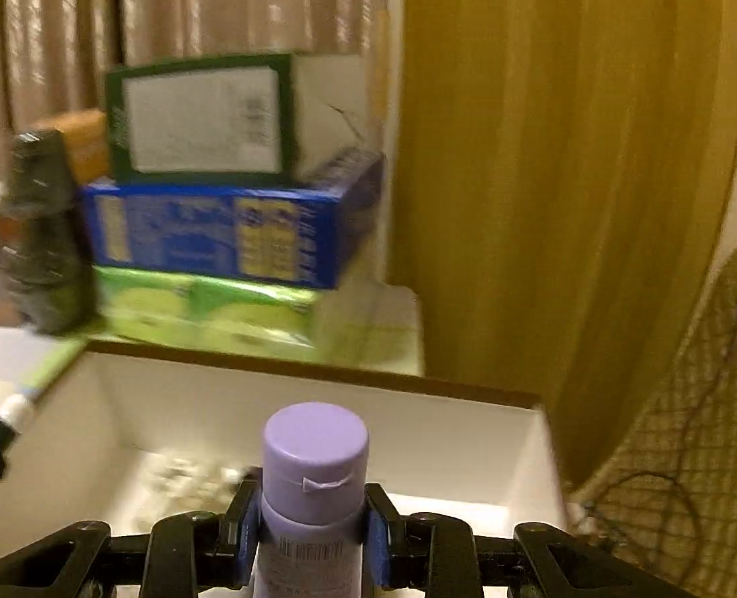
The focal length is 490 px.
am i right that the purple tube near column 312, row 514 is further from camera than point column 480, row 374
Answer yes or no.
no
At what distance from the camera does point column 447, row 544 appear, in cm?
8.2
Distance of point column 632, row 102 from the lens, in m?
0.535
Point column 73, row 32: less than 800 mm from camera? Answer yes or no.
no
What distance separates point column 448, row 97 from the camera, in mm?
550
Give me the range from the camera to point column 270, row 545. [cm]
11.4
